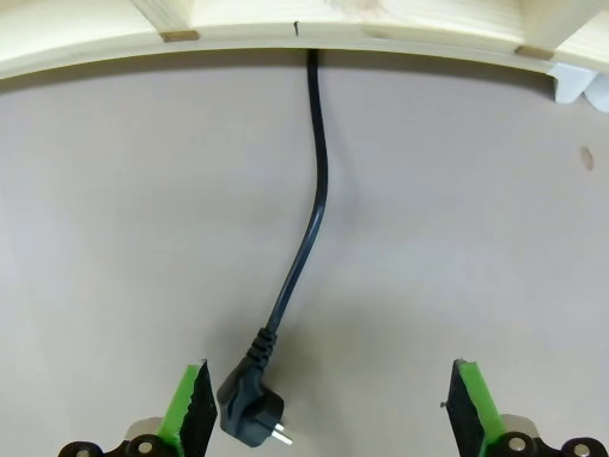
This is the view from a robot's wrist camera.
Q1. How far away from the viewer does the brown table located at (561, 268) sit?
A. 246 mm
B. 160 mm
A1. A.

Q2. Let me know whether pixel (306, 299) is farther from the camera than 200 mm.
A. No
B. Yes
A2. B.

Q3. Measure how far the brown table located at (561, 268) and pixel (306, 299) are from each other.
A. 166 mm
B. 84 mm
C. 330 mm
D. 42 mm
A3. A.

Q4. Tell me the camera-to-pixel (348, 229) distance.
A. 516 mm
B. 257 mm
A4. B.

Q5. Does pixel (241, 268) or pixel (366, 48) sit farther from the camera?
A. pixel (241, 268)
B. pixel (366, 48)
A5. A.

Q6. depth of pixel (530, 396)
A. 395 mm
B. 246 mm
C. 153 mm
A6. B.

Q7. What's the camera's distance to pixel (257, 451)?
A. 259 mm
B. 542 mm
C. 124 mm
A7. A.

